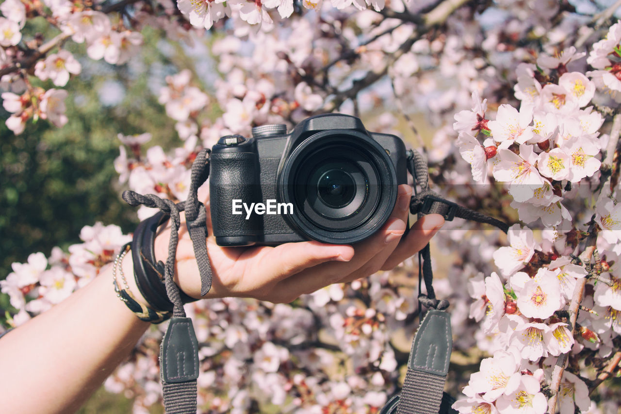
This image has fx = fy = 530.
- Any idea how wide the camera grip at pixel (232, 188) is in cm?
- 3.1 cm
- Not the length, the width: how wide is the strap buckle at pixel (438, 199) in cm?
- 1.3 cm
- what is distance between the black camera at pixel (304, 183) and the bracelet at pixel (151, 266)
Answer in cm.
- 11.0 cm
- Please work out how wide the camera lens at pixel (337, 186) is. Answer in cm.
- 7.0 cm
